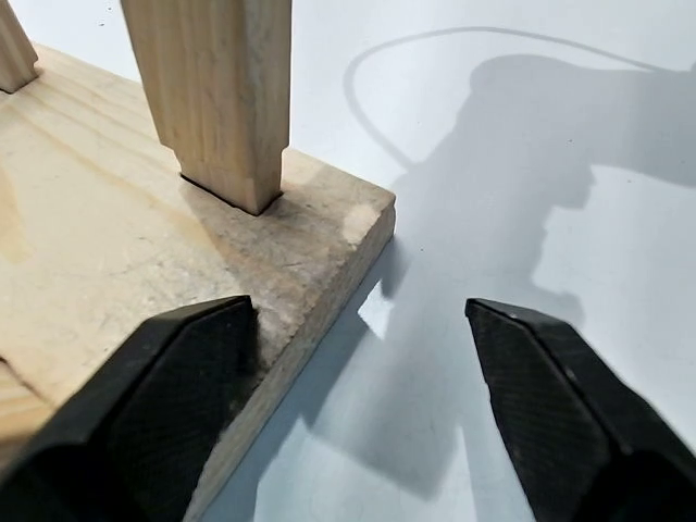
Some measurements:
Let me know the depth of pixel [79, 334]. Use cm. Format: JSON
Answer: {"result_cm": 9.2}
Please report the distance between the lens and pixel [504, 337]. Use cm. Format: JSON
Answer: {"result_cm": 7.8}
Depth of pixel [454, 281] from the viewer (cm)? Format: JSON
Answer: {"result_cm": 13.1}
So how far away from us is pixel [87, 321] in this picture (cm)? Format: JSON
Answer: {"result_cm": 9.4}
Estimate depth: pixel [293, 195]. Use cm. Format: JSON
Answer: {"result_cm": 12.1}
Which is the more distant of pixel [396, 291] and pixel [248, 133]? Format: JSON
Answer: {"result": "pixel [396, 291]"}
